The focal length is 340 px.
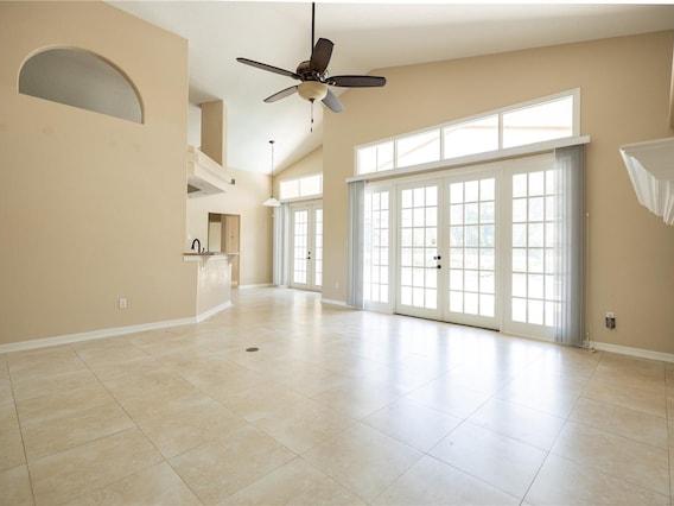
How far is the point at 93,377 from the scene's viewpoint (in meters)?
3.15

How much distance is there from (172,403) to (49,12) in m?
4.68

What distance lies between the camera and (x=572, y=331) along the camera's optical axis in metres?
3.94

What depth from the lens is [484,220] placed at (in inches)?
189

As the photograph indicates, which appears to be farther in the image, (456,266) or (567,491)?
(456,266)

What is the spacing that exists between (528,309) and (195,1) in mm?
6023

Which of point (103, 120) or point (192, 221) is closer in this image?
point (103, 120)

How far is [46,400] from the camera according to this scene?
267cm

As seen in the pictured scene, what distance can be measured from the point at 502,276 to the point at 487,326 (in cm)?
78

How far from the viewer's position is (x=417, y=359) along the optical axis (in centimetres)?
358

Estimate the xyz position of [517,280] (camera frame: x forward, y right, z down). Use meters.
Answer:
(4.47, 2.47, 0.38)

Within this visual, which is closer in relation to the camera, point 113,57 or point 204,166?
point 113,57

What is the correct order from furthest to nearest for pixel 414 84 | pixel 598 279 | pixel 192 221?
pixel 192 221, pixel 414 84, pixel 598 279

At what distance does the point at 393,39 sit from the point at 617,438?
526 centimetres

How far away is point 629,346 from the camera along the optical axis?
366cm

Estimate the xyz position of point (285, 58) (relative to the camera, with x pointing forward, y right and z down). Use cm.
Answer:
(580, -88, -333)

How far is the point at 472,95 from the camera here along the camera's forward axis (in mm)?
4927

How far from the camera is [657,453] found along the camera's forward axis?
6.18 feet

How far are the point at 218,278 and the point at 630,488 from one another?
608 cm

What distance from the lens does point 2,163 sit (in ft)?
12.6

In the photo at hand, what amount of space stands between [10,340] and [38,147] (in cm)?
221

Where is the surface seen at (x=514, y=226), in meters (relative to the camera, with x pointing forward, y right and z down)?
(4.48, 2.43, -0.37)

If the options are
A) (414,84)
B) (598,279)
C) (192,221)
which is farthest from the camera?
(192,221)
